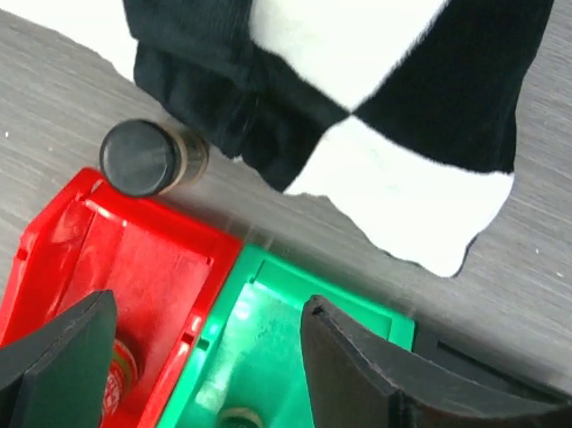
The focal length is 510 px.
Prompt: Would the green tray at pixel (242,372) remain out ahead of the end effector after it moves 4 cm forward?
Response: yes

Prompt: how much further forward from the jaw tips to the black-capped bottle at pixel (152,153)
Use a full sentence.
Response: The forward offset of the black-capped bottle at pixel (152,153) from the gripper's fingertips along the approach axis is 11.5 cm.

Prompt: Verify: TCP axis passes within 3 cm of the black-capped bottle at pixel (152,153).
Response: no

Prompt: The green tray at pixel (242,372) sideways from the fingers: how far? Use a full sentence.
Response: The left-right offset of the green tray at pixel (242,372) with respect to the end effector is 2.5 cm right.

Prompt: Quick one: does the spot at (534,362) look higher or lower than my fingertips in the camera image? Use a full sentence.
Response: In the camera image, the spot at (534,362) appears lower than the fingertips.

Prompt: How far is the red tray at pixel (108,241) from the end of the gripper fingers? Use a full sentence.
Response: The red tray at pixel (108,241) is located 24.0 cm from the end effector's fingertips.

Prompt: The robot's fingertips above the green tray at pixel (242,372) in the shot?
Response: Yes.

